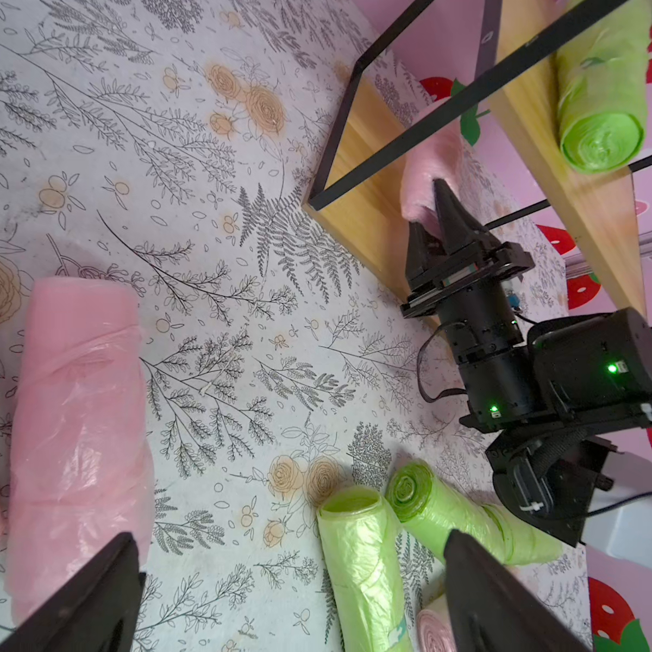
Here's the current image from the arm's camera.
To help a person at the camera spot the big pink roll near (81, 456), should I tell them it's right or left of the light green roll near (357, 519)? Left
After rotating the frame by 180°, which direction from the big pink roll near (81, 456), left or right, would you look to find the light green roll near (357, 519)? Left
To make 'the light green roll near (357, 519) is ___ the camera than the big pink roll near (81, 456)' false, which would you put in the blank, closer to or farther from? Closer to
